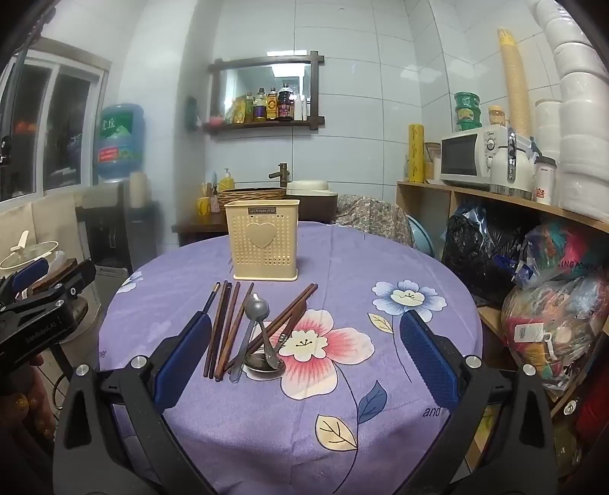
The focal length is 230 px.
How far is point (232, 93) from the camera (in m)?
1.28
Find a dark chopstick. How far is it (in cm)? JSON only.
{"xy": [220, 368], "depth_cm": 22.8}
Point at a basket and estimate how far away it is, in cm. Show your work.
Location: (261, 227)
Endpoints: (262, 200), (262, 280)
Size in pixels = 280 - 200 = 80 px
Physical size: about 15.9 cm
Depth = focal length * physical size / size in pixels = 230 * 15.9 / 80 = 45.7 cm
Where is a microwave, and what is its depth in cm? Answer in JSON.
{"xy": [468, 152], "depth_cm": 78.2}
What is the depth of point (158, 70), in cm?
84.6
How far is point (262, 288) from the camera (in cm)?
43.6
